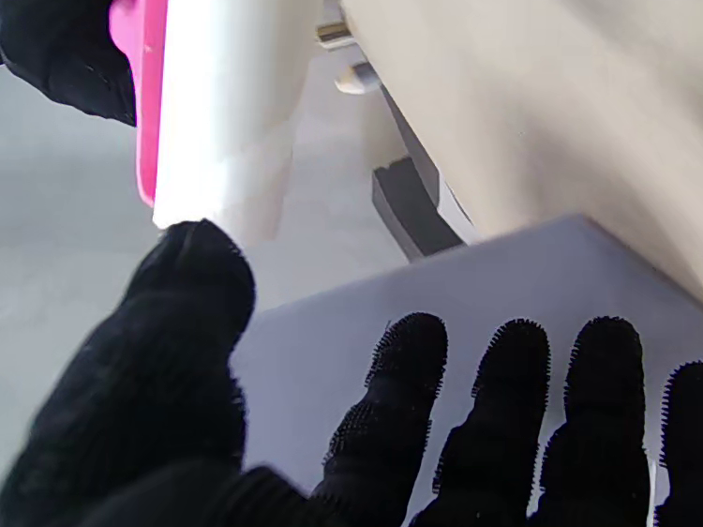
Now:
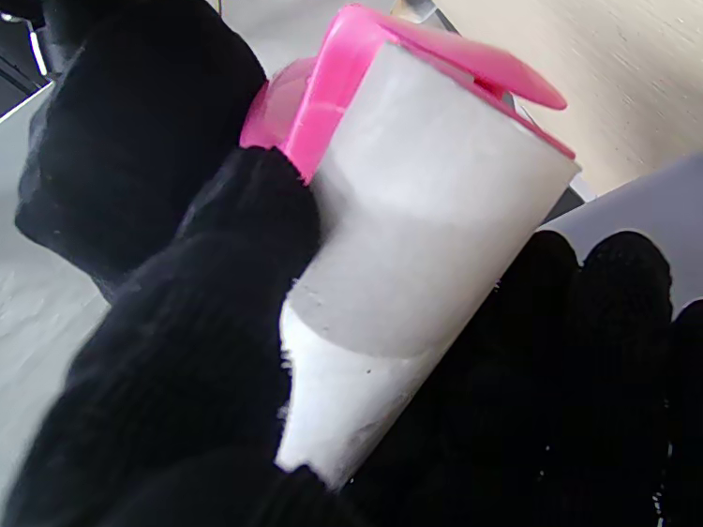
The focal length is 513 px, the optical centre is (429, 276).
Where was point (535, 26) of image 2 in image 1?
[456, 99]
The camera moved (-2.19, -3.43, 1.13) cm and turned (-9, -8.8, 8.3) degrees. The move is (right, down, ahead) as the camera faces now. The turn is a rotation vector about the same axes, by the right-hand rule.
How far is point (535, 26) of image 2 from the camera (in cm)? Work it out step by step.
Same point in image 1: (456, 99)
Lens distortion: small
Corrected for the turn = (456, 99) rotated by (9, 8.8, -8.3) degrees = (506, -9)
Shift in y = -9 - 26 = -35 px
Pixels from centre = -9 - 276 = -285 px
Depth = (focal length * move down - pixels from centre * move ahead) / shift = (513 * (-3.43) - (-285) * 1.13) / (-35) = (-1759.59 - (-322.05)) / (-35) = -1437.54 / (-35) = 41.1 cm
